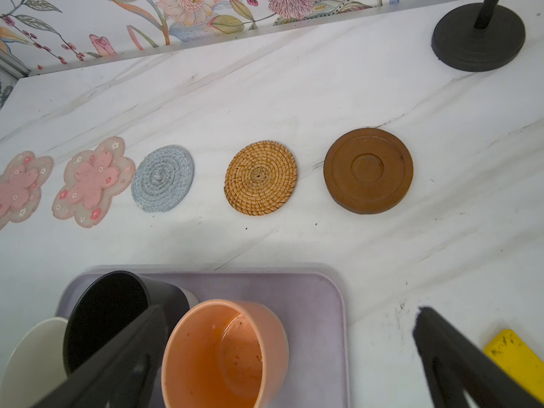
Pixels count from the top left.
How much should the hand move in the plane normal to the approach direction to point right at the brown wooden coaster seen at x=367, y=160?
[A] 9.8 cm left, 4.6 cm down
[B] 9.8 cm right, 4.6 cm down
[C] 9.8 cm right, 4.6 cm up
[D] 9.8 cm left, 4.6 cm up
[B] 9.8 cm right, 4.6 cm down

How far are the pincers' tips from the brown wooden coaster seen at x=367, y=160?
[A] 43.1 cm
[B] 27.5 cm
[B] 27.5 cm

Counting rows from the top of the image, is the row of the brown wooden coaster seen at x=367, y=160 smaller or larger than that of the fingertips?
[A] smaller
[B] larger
[A] smaller

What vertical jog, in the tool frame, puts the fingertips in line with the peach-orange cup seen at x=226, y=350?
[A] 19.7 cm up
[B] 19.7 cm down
[B] 19.7 cm down

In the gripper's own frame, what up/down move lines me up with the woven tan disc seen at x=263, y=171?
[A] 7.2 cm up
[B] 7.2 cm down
[B] 7.2 cm down

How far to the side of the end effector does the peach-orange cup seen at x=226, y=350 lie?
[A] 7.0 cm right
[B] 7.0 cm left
[B] 7.0 cm left

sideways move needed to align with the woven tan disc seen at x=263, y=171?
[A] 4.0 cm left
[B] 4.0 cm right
[A] 4.0 cm left

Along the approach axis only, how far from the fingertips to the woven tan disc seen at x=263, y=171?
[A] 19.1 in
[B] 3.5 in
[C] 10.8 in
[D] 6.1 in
[C] 10.8 in

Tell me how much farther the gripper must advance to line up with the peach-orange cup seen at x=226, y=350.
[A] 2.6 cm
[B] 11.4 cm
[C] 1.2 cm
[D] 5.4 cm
[B] 11.4 cm

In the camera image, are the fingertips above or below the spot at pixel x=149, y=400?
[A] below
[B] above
[B] above

